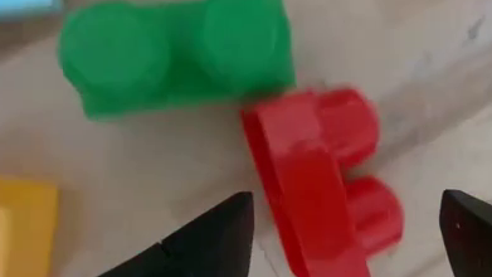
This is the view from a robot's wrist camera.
**If the arm must stay on the far side of the red brick located at (324, 204) from the green two-stud brick located at (173, 49), which side of the red brick located at (324, 204) should it be on, left or right?
1) right
2) left**
1)

**If you slide a card upward over the picture from the bottom, which of the red brick located at (324, 204) or the green two-stud brick located at (173, 49) disappears later?
1) the red brick
2) the green two-stud brick**
2)

**From this camera angle, which side of the green two-stud brick located at (173, 49) should you search to find the red brick located at (324, 204): right or left?
1) right
2) left**
1)

